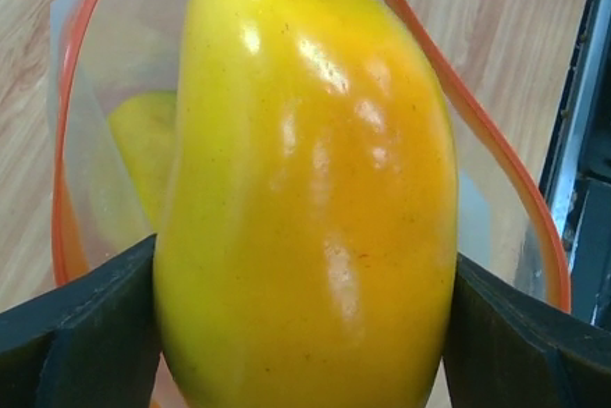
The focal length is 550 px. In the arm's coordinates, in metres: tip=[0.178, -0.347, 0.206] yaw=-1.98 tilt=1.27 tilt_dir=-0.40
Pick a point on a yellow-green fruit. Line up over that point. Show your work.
Yellow-green fruit: at (305, 266)
Going straight down, the gripper lands at: (300, 252)
Error right in the image ≈ 0.003 m
Error up in the image ≈ -0.017 m
Image right, in the arm's axes = (cos(yaw), sin(yaw)) = (cos(-1.98), sin(-1.98)) = (-0.398, -0.917)
Image up, in the arm's axes = (-sin(yaw), cos(yaw)) = (0.917, -0.398)
Move = error right × image right + error up × image up = 0.003 × (-0.398, -0.917) + (-0.017) × (0.917, -0.398) = (-0.017, 0.004) m
Goal = tip + move = (0.178, -0.347) + (-0.017, 0.004) = (0.161, -0.343) m
Length of the move = √((-0.017)² + 0.004²) = 0.017 m
Lined up already (within 0.02 m)? 0.017 < 0.02, so yes
